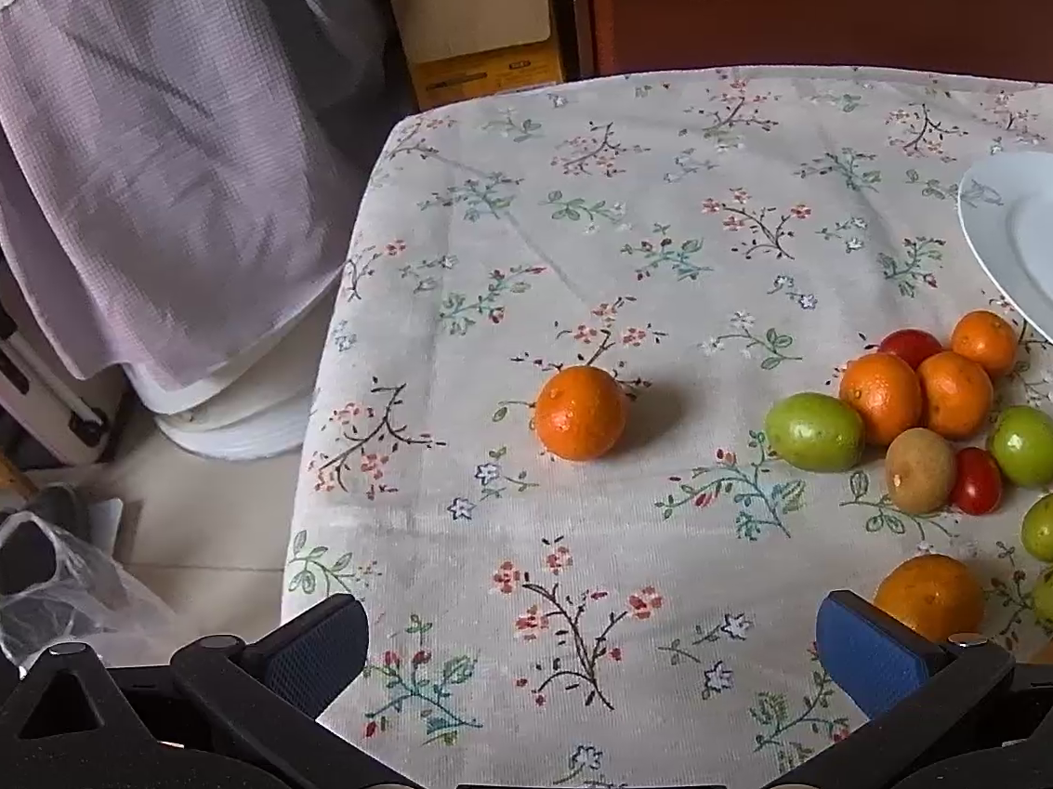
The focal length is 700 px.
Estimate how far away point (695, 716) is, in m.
0.19
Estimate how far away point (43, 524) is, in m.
0.42
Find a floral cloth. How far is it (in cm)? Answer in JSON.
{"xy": [708, 236], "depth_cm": 32.4}
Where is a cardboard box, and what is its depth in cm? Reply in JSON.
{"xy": [476, 35], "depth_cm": 48.5}
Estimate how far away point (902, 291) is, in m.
0.29
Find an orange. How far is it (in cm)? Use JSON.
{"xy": [579, 416], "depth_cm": 23.5}
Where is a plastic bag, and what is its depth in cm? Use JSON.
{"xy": [93, 601], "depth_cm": 43.9}
